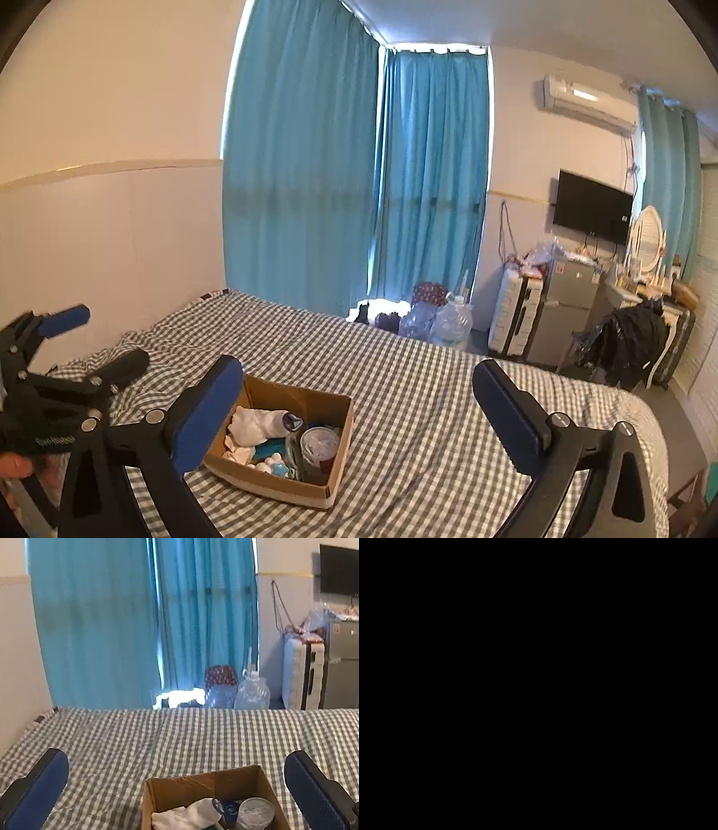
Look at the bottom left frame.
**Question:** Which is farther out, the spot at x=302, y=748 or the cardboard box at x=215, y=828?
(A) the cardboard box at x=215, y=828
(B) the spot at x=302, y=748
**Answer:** B

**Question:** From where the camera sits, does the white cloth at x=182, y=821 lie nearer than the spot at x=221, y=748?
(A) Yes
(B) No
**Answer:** A

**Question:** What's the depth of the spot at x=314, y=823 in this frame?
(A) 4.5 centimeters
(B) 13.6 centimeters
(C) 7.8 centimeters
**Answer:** C

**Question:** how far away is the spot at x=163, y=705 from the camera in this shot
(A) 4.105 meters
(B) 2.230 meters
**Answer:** B

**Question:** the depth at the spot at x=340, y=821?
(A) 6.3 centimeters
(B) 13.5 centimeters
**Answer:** A

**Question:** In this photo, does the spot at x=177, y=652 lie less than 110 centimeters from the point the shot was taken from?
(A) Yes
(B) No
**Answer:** B

